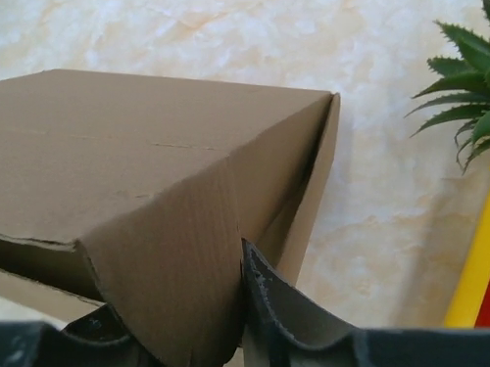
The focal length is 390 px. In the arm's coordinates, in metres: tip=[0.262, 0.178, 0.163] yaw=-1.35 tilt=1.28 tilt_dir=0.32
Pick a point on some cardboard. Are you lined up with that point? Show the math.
Cardboard: at (114, 189)
Going straight down, the gripper lands at: (214, 250)
Error right in the picture ≈ -0.006 m
Error up in the picture ≈ 0.000 m
Picture right, in the arm's axes = (cos(yaw), sin(yaw)) = (cos(-1.35), sin(-1.35)) = (0.219, -0.976)
Picture up, in the arm's axes = (-sin(yaw), cos(yaw)) = (0.976, 0.219)
Move = error right · picture right + error up · picture up = -0.006 · (0.219, -0.976) + 0.000 · (0.976, 0.219) = (-0.001, 0.006) m
New position = tip + move = (0.262, 0.178) + (-0.001, 0.006) = (0.261, 0.184) m
Distance to move = √((-0.001)² + 0.006²) = 0.006 m
Lined up (within 0.02 m)? 0.006 < 0.02, so yes
